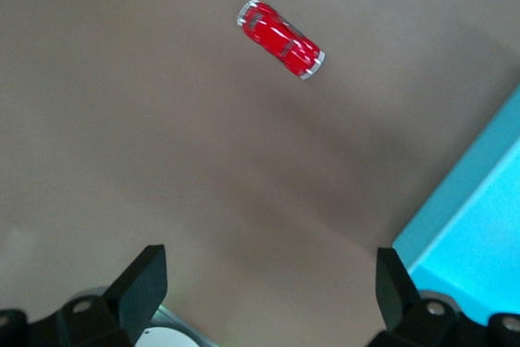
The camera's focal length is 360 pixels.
Where would you grab the blue box @ (519, 208), its right or left side, to pull it out toward the nearest side edge of the image? -> right
Someone sharing the camera's viewpoint is told to glance toward the blue box @ (519, 208). With 12 o'clock straight ahead, should they glance nearer 9 o'clock or 3 o'clock? -> 3 o'clock
